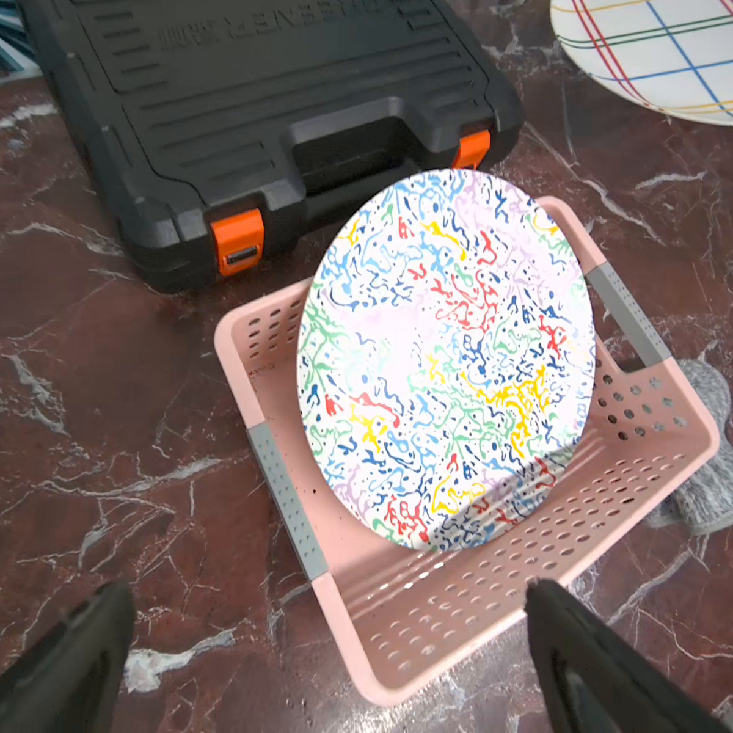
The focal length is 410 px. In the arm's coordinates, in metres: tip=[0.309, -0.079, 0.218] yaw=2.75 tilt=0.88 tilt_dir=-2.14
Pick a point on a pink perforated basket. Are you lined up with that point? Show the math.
Pink perforated basket: at (439, 635)
Spot straight below the gripper: (266, 565)
Error right in the picture ~ 0.093 m
Error up in the picture ~ -0.032 m
Picture right, in the arm's axes = (cos(yaw), sin(yaw)) = (cos(2.75), sin(2.75)) = (-0.924, 0.382)
Picture up, in the arm's axes = (-sin(yaw), cos(yaw)) = (-0.382, -0.924)
Move = error right * picture right + error up * picture up = 0.093 * (-0.924, 0.382) + (-0.032) * (-0.382, -0.924) = (-0.074, 0.065) m
New position = tip + move = (0.309, -0.079) + (-0.074, 0.065) = (0.235, -0.014) m
Length of the move = sqrt((-0.074)**2 + 0.065**2) = 0.098 m
Lined up (within 0.02 m)? 0.098 >= 0.02, so no
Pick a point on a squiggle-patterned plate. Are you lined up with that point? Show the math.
Squiggle-patterned plate: at (448, 354)
Spot straight below the gripper: (266, 565)
Error right in the picture ~ 0.120 m
Error up in the picture ~ 0.132 m
Picture right, in the arm's axes = (cos(yaw), sin(yaw)) = (cos(2.75), sin(2.75)) = (-0.924, 0.382)
Picture up, in the arm's axes = (-sin(yaw), cos(yaw)) = (-0.382, -0.924)
Move = error right * picture right + error up * picture up = 0.120 * (-0.924, 0.382) + 0.132 * (-0.382, -0.924) = (-0.161, -0.076) m
New position = tip + move = (0.309, -0.079) + (-0.161, -0.076) = (0.148, -0.155) m
Length of the move = sqrt((-0.161)**2 + (-0.076)**2) = 0.178 m
Lined up (within 0.02 m)? 0.178 >= 0.02, so no
